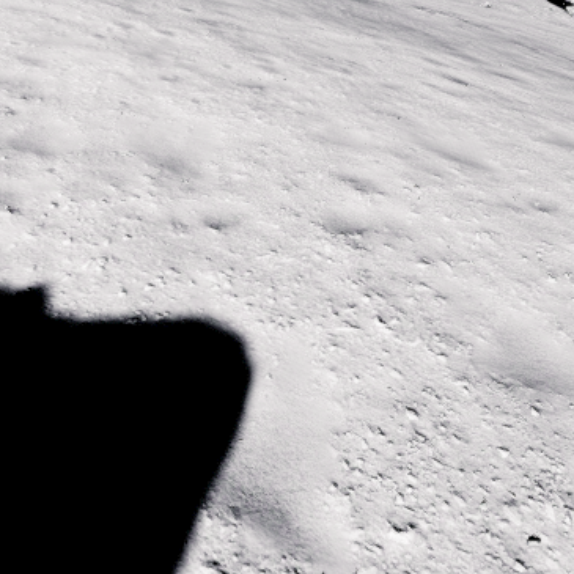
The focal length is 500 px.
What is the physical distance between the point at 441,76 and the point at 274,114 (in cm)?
500

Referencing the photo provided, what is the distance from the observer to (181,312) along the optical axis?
4.13m

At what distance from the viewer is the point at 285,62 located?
9.74 m

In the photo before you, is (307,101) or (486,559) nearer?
(486,559)

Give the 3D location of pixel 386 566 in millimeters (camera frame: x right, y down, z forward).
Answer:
(535, 1561, 2980)

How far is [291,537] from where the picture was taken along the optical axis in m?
2.99

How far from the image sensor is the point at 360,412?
372cm

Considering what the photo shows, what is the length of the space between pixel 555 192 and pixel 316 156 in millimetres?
3203

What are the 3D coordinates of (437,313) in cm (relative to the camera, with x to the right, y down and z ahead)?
(132, 23, 471)

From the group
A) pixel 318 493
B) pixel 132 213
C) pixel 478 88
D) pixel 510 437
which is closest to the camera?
pixel 318 493

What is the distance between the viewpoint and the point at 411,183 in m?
6.58

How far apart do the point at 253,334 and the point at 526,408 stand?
2107 millimetres

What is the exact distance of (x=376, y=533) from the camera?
3105 millimetres

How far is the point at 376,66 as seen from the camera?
1058cm

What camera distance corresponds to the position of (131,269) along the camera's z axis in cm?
441

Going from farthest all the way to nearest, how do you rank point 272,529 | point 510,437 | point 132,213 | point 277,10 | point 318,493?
point 277,10 > point 132,213 > point 510,437 > point 318,493 > point 272,529

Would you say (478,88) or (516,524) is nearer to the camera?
(516,524)

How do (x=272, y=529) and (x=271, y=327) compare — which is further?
(x=271, y=327)

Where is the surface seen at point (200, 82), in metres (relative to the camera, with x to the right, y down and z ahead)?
(-1.46, -3.43, 8.15)

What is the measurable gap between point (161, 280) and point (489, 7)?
2812 cm

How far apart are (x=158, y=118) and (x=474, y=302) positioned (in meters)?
4.74

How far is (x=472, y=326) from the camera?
15.3 feet

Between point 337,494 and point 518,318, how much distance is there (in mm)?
2605
